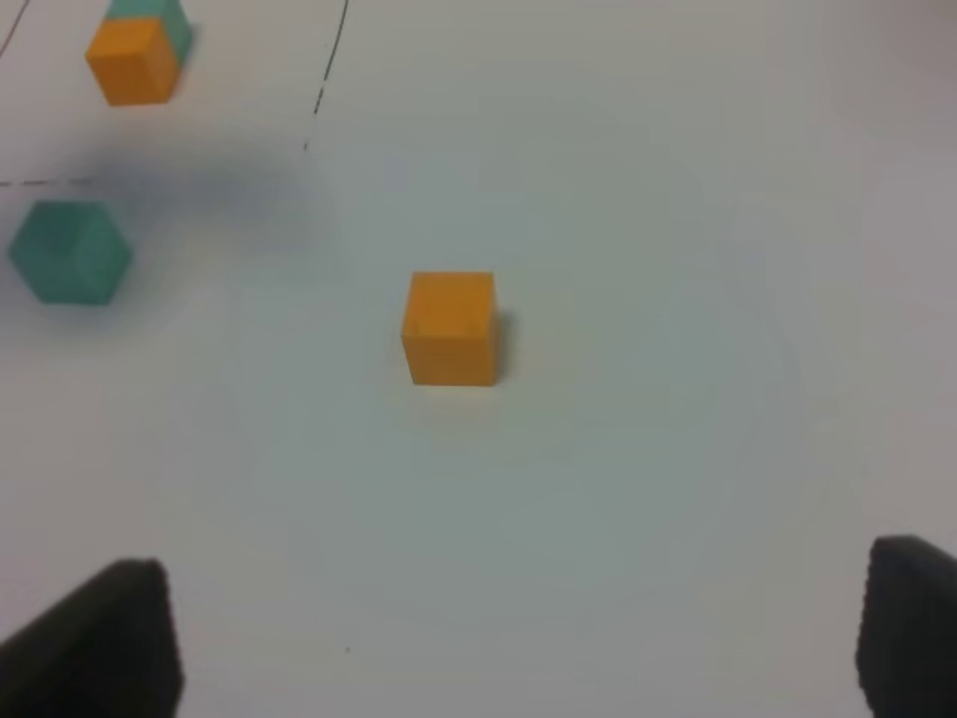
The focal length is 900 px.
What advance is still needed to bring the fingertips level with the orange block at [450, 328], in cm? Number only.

28.6

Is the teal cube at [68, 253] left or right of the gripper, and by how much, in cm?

left 21.4

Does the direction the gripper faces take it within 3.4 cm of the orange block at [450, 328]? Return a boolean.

false

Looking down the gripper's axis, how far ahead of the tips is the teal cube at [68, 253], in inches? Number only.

14.1

